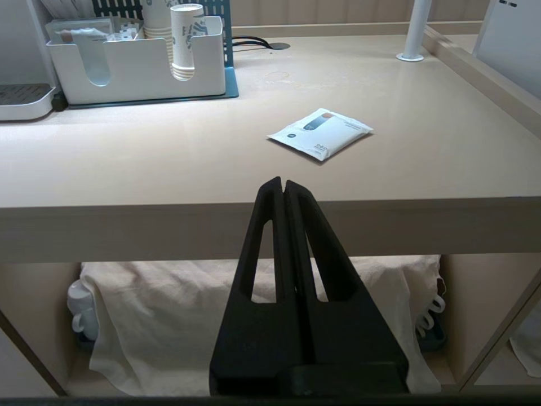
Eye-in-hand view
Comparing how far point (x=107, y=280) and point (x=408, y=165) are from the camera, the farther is point (x=107, y=280).
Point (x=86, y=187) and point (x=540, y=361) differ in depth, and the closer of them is point (x=86, y=187).
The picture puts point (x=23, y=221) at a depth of 422 millimetres.
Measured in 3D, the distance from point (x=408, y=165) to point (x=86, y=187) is 403 millimetres.
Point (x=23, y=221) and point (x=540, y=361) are 982 millimetres apart.
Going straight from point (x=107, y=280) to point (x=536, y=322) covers 887 millimetres.
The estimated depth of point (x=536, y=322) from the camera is 785 millimetres.
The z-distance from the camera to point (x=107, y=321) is 723 millimetres.
